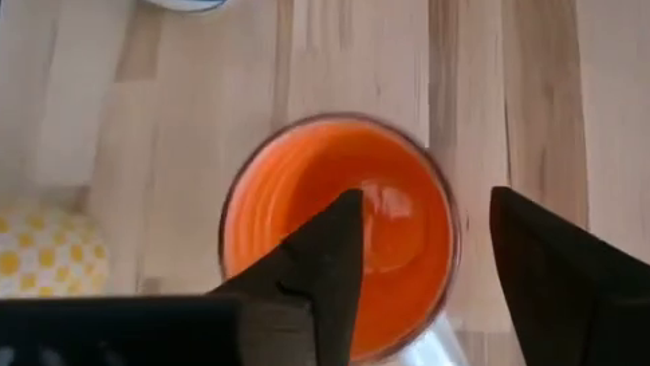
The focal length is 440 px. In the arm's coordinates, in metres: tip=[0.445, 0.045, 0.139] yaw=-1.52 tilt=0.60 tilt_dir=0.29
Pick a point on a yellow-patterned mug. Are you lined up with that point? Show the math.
Yellow-patterned mug: at (28, 246)
Going straight down, the gripper lands at: (440, 213)
Offset right in the image ≈ -0.204 m
Offset up in the image ≈ -0.013 m
Image right, in the arm's axes = (cos(yaw), sin(yaw)) = (cos(-1.52), sin(-1.52)) = (0.051, -0.999)
Image up, in the arm's axes = (-sin(yaw), cos(yaw)) = (0.999, 0.051)
Move = offset right × image right + offset up × image up = -0.204 × (0.051, -0.999) + (-0.013) × (0.999, 0.051) = (-0.023, 0.203) m
Target = tip + move = (0.445, 0.045) + (-0.023, 0.203) = (0.422, 0.248) m
Length of the move = √((-0.023)² + 0.203²) = 0.204 m
Lined up (within 0.02 m)? 0.204 ≥ 0.02, so no
